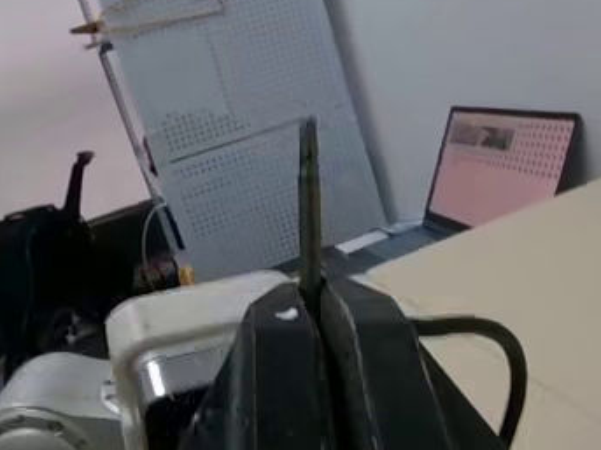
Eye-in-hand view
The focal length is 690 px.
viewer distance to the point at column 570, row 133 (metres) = 0.96
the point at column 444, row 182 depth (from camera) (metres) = 1.22
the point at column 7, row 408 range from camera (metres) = 0.26
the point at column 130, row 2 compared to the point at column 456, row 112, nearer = point at column 456, row 112
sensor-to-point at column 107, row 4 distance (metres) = 1.41
